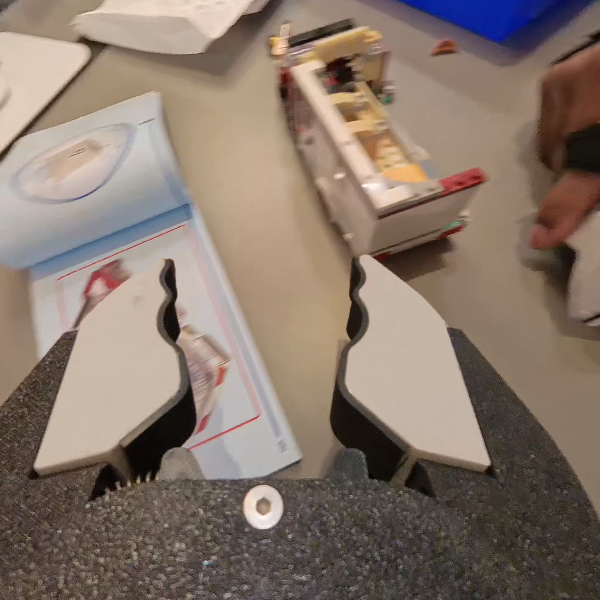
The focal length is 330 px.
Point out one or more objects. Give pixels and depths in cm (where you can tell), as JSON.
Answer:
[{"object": "brick-built model", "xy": [375, 161]}, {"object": "open instruction booklet", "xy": [111, 195], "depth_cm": 19.3}, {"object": "white tray", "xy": [34, 67], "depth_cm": 30.6}, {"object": "grey table", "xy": [255, 165], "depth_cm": 25.0}]

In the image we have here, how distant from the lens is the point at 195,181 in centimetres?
24.7

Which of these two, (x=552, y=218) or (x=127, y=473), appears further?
(x=552, y=218)

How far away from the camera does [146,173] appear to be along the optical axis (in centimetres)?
19.5

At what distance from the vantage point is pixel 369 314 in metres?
0.10

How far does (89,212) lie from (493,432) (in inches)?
8.88

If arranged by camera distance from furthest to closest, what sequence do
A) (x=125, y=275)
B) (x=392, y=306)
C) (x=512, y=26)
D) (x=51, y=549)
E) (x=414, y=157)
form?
(x=512, y=26)
(x=125, y=275)
(x=414, y=157)
(x=392, y=306)
(x=51, y=549)

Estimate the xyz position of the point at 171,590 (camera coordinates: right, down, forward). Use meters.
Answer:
(-0.017, 0.037, 0.042)

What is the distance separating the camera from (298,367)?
19.4 cm

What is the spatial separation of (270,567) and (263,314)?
0.537 ft

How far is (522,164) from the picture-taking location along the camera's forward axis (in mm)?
242

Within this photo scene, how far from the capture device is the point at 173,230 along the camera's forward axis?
0.23m

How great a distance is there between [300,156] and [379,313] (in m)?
0.20

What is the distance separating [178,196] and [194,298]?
2.74 inches

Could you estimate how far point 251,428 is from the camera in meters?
0.18

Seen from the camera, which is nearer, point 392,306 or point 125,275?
point 392,306

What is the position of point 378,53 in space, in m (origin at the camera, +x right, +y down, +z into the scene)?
(0.046, -0.149, 0.198)

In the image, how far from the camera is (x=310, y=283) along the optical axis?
21.3 centimetres
